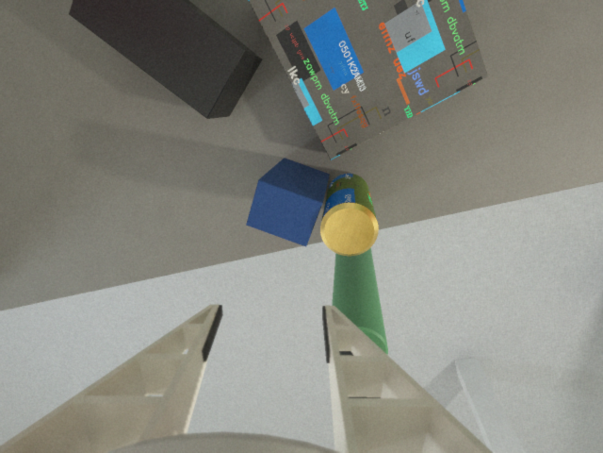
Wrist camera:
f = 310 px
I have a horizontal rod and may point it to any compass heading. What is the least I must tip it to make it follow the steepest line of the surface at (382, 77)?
~0 deg
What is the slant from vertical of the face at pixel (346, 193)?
~0 deg
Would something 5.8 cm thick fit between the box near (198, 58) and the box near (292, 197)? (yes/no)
yes
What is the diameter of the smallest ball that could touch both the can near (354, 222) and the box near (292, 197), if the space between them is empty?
~0.5 cm
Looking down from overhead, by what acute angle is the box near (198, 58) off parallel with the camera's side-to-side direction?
~36 deg
